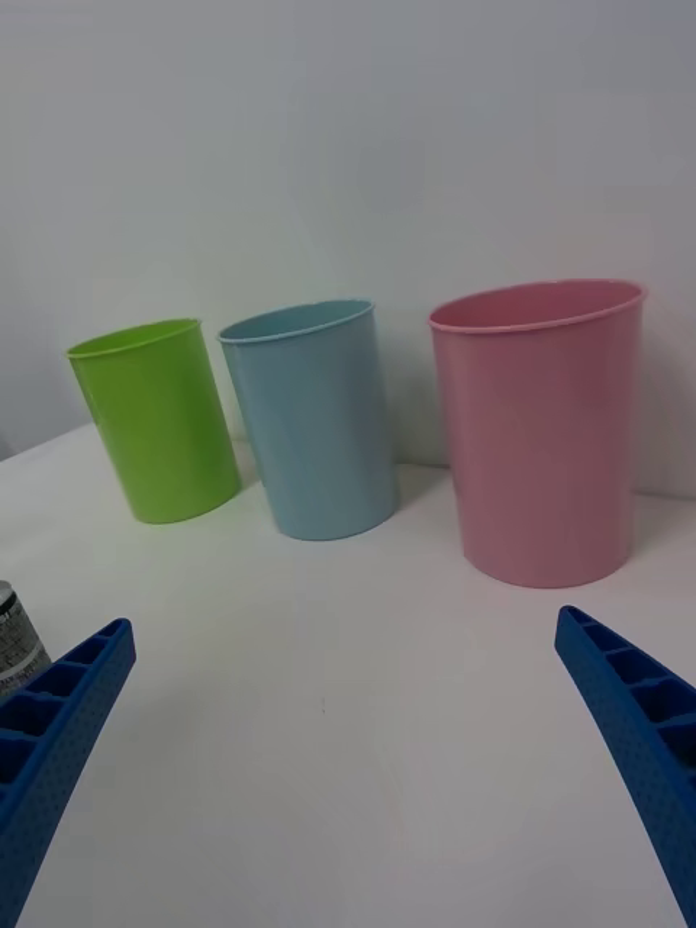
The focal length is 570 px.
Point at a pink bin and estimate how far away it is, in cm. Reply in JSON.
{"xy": [540, 408], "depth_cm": 41.2}
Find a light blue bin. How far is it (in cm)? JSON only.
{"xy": [312, 403], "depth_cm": 53.8}
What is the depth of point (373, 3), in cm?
53.3
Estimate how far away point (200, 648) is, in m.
0.48
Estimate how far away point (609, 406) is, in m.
0.42
